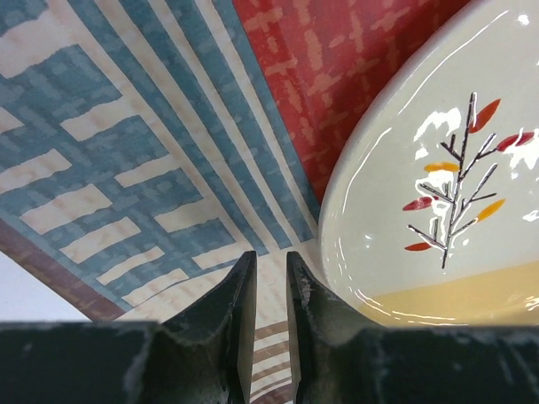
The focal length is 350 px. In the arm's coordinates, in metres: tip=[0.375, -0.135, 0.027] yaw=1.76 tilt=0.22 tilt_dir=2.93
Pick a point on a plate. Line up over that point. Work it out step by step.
Plate: at (436, 221)
Going straight down, the gripper lands at: (267, 234)
Gap right in the picture ≈ 0.076 m
Gap up in the picture ≈ 0.008 m
Picture right, in the arm's axes = (cos(yaw), sin(yaw)) = (cos(1.76), sin(1.76)) = (-0.188, 0.982)
Picture up, in the arm's axes = (-sin(yaw), cos(yaw)) = (-0.982, -0.188)
Move = gap right · picture right + gap up · picture up = 0.076 · (-0.188, 0.982) + 0.008 · (-0.982, -0.188) = (-0.022, 0.073) m
Target = tip + move = (0.375, -0.135) + (-0.022, 0.073) = (0.353, -0.062) m
Length of the move = √((-0.022)² + 0.073²) = 0.076 m
Lined up to begin with (within 0.02 m)? 0.076 ≥ 0.02, so no
